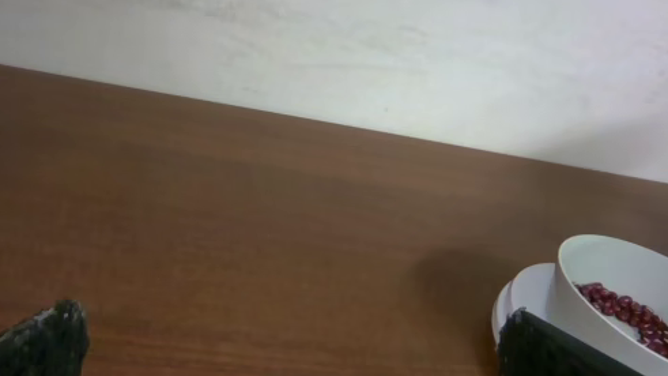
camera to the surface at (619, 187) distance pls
64.7 cm

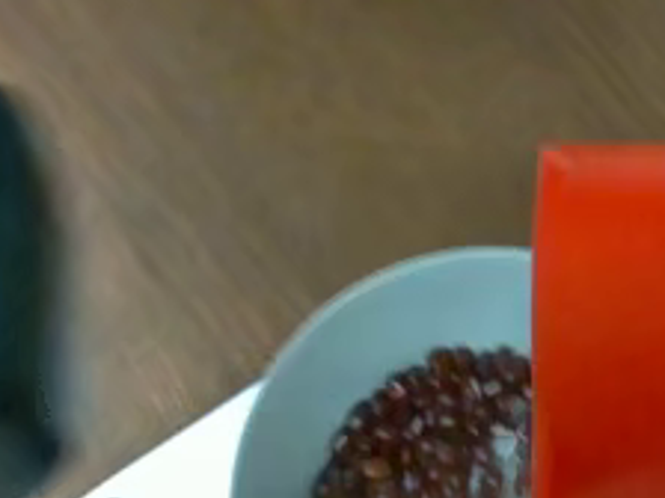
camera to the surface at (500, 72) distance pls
36.5 cm

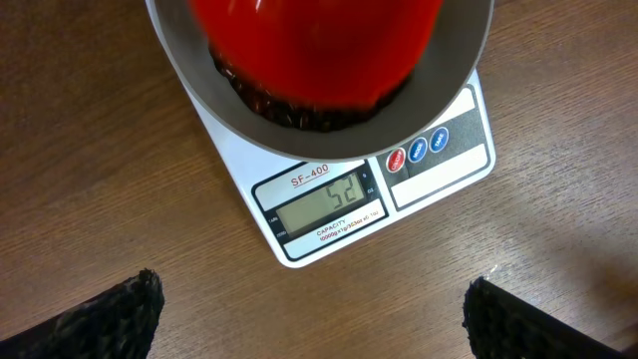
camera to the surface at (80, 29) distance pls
17.7 cm

